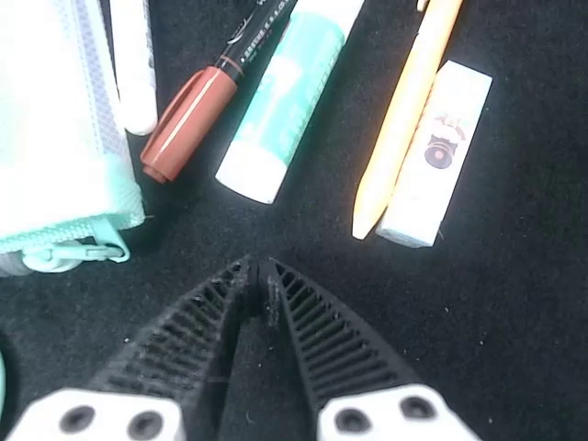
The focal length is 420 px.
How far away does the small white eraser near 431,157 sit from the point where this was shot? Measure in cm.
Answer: 13.4
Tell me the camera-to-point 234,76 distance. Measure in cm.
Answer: 13.7
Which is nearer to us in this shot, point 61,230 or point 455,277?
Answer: point 61,230
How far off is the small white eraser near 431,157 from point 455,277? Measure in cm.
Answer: 4.2
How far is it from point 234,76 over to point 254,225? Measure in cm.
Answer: 5.0
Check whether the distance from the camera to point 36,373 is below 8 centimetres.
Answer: no
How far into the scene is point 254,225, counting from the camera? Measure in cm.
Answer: 14.1
